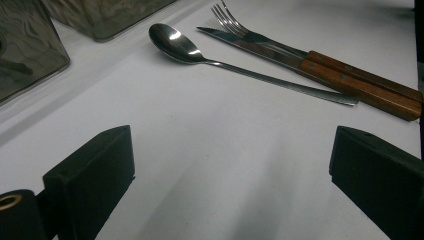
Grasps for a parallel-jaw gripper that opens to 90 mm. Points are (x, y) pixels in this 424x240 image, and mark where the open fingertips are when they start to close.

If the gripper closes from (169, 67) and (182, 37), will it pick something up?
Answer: Yes

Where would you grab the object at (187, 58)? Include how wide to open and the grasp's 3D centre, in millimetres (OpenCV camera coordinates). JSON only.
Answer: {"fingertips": [[164, 74], [185, 32]], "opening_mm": 64, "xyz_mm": [-32, -61, 193]}

